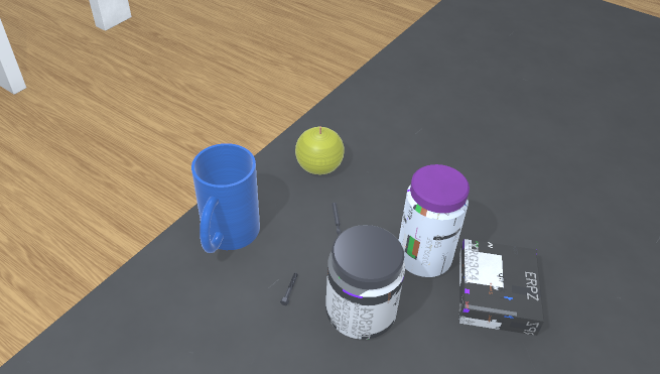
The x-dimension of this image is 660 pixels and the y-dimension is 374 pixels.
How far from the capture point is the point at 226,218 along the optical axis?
2.100 feet

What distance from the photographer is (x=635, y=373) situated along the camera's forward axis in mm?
593

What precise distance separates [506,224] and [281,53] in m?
1.499

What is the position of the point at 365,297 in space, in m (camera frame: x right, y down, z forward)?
(0.031, 0.099, 0.551)

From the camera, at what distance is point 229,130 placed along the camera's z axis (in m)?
1.792

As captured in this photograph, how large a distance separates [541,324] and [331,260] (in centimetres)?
21.6

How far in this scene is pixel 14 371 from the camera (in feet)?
1.866

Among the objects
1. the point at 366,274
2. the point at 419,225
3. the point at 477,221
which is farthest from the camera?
the point at 477,221

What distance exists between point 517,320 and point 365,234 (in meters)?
0.174

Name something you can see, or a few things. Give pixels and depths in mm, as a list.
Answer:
- box (500, 287): 623 mm
- jar (433, 219): 591 mm
- mug (226, 200): 621 mm

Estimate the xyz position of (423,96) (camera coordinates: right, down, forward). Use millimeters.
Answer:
(136, -132, 889)

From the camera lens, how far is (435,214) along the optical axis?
0.590 meters

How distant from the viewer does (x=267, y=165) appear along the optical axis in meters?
0.775

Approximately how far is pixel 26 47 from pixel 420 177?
1903mm

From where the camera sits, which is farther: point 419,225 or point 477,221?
point 477,221

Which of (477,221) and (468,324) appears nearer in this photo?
(468,324)

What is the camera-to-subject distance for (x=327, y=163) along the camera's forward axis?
0.734 m

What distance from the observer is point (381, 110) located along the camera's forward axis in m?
0.862
